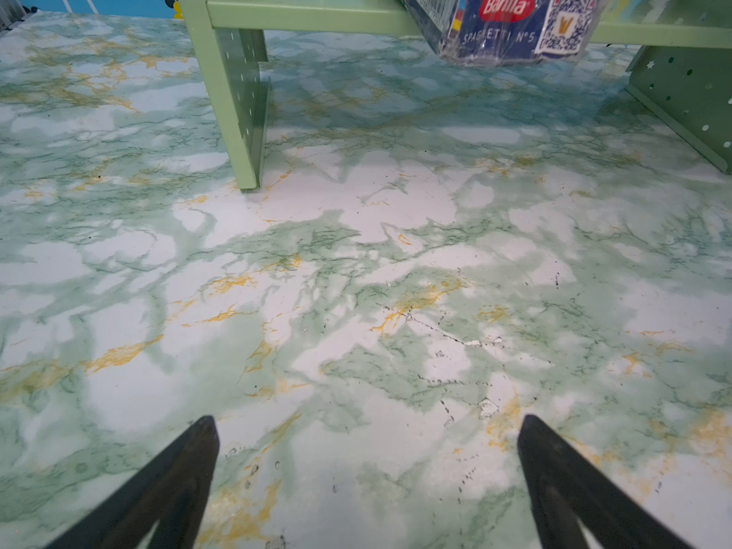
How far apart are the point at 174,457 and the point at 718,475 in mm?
260

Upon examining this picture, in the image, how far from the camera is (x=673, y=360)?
20.4 centimetres

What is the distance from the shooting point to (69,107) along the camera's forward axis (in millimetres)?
291

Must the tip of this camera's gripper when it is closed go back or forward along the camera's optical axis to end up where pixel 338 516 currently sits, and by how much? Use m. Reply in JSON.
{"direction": "forward", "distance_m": 0.053}

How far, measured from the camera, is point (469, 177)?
285 mm

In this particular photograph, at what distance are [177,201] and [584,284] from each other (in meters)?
0.319

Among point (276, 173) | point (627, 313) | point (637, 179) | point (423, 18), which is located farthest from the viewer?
point (637, 179)

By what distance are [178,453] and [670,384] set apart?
0.264 m

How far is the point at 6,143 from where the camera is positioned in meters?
0.258

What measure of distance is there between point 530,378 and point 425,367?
0.064 meters

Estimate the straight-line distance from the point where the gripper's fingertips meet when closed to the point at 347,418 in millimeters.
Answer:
79

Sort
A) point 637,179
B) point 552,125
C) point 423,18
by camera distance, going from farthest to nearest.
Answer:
point 552,125 > point 637,179 > point 423,18

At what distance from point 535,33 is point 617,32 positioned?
0.379ft

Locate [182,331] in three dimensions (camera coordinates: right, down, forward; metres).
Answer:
(-0.111, 0.031, 0.188)

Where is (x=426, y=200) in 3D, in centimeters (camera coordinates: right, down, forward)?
(5.3, -6.1, 26.5)

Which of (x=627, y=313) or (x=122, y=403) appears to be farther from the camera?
(x=627, y=313)

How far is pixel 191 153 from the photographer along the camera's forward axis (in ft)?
0.891

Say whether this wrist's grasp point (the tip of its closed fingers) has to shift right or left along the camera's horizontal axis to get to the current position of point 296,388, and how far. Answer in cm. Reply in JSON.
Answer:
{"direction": "left", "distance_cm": 3.8}

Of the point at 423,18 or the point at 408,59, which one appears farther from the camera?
the point at 408,59

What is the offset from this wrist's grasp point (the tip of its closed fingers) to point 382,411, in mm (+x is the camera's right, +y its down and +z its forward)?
(10, 25, 78)

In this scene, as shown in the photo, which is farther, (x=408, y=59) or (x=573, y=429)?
(x=408, y=59)

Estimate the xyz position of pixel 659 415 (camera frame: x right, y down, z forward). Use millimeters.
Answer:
(172, 77, 185)

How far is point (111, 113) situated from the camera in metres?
0.292

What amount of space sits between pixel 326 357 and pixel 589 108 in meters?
0.431

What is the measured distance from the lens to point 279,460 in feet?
0.521

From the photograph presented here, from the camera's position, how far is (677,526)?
0.158 m

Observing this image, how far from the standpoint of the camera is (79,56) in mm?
342
